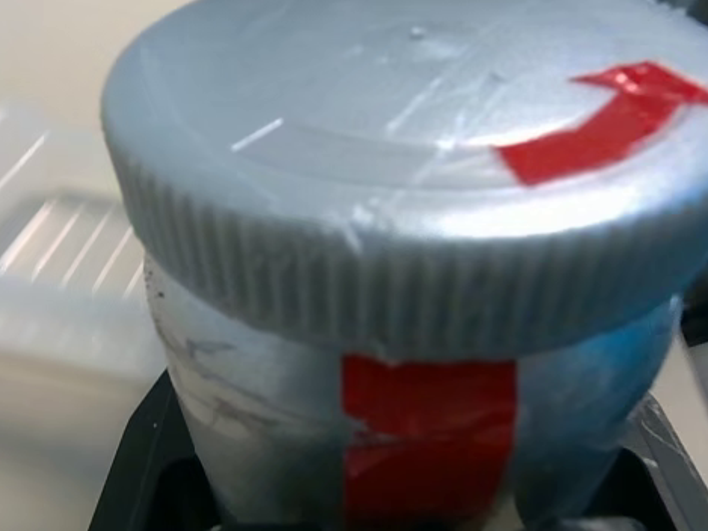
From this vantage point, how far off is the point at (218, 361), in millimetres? Somewhere near 62mm.
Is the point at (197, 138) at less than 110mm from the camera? yep
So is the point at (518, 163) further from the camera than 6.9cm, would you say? nope
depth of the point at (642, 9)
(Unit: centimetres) 7.2cm, roughly.
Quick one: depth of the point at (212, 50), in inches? 2.6in or so.
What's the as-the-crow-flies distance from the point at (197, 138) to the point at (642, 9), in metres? Around 0.054m, point to point.
